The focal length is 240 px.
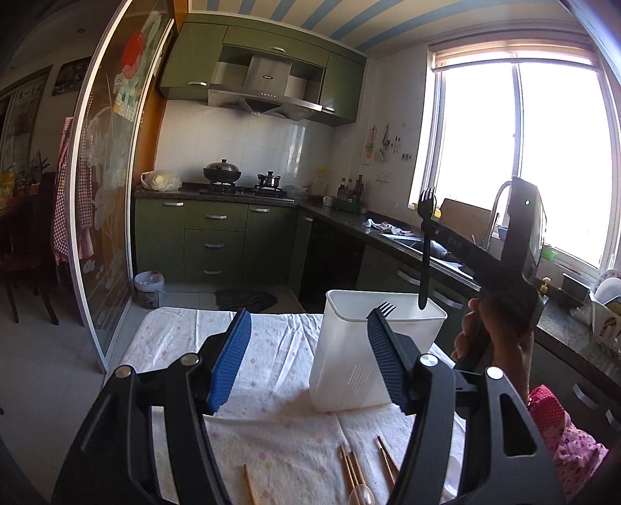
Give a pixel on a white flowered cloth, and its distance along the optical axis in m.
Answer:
[272,434], 0.220 m

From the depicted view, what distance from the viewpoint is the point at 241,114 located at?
1.905 metres

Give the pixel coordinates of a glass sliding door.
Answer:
(105,202)

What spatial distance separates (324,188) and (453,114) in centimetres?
147.3

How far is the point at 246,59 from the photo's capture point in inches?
61.59

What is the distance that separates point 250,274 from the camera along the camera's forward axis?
75.82 inches

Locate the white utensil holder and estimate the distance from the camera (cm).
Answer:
[349,365], 23.7 cm

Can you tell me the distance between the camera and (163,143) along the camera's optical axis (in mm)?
1707

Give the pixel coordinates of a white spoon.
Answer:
(361, 495)

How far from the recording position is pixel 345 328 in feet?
0.712

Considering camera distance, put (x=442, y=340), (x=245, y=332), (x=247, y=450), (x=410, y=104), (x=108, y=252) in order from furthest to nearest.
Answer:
(x=410, y=104)
(x=108, y=252)
(x=442, y=340)
(x=247, y=450)
(x=245, y=332)

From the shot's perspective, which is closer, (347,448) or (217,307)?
(347,448)

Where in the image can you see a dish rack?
[607,315]

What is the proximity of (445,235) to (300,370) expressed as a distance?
11.05 inches

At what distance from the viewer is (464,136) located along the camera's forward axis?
1.191 metres

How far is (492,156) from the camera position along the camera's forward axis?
40.41 inches

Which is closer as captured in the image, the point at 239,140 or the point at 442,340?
the point at 442,340

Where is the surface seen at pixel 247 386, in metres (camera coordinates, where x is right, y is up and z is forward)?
(-0.084, -0.182, 0.287)

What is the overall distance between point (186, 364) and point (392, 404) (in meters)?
0.327

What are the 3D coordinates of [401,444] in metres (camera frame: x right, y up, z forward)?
(0.118, -0.242, 0.217)

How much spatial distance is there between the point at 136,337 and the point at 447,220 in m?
1.472

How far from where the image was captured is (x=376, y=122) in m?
1.803
